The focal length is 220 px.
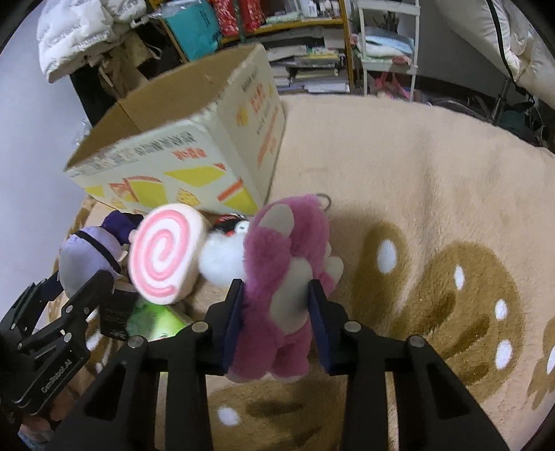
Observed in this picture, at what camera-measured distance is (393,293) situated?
0.483 feet

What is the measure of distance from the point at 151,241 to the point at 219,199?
68mm

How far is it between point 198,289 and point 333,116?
252 mm

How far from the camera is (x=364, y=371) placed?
51 millimetres

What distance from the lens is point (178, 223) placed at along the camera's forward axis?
0.486 ft

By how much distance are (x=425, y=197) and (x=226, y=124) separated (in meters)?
0.181

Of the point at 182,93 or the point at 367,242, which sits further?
the point at 182,93

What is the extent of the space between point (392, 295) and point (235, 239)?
0.416ft

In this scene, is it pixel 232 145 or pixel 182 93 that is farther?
pixel 182 93

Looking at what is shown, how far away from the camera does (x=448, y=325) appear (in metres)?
0.118

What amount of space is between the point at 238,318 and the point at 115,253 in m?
0.128

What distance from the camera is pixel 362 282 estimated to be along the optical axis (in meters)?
0.158

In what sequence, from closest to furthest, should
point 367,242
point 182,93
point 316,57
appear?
point 367,242 → point 182,93 → point 316,57

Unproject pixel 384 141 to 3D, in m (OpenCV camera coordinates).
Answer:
(0.120, -0.095, 0.213)

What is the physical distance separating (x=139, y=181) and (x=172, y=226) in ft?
0.235

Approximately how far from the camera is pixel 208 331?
6.9 centimetres

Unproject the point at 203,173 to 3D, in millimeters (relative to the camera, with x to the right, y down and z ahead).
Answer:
(-55, -38, 153)

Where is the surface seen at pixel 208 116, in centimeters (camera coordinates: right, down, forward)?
(-3.9, -6.2, 10.9)

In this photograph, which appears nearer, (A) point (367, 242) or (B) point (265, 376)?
(B) point (265, 376)

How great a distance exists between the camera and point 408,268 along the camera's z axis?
0.152 m

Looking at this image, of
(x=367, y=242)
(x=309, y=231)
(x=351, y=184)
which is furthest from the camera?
(x=351, y=184)

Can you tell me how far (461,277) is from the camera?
0.131 metres

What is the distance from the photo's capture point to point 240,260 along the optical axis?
0.145m
